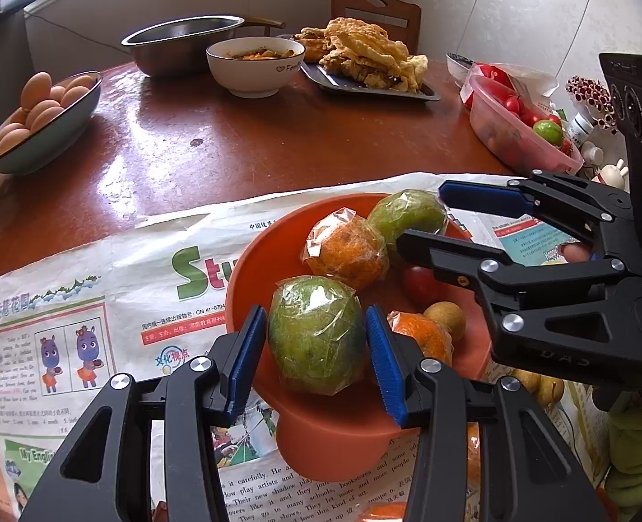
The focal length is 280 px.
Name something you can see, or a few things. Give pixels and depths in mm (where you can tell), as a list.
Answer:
- wrapped green fruit (317, 335): 105 mm
- newspaper (67, 319)

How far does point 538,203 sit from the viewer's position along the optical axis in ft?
0.39

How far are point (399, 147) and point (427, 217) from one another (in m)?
0.15

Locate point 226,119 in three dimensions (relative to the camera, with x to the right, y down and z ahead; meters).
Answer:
(-0.095, -0.141, 0.243)

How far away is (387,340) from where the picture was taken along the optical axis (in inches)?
3.73

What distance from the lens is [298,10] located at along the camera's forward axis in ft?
2.55

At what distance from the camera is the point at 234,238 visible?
16.4cm

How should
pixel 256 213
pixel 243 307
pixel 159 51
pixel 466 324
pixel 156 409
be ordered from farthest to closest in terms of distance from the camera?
pixel 159 51
pixel 256 213
pixel 466 324
pixel 243 307
pixel 156 409

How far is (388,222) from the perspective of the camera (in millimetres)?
147

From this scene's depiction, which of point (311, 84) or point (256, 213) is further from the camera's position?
point (311, 84)

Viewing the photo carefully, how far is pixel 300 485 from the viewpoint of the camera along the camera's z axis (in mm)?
103

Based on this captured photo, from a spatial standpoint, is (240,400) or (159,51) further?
(159,51)

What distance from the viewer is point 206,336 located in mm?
132

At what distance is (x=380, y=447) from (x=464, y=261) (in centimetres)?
8.7

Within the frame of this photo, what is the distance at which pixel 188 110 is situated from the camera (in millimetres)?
246

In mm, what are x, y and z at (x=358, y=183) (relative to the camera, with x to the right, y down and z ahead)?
(30, -62, 217)

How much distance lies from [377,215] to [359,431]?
0.363ft

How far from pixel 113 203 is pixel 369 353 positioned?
0.676ft
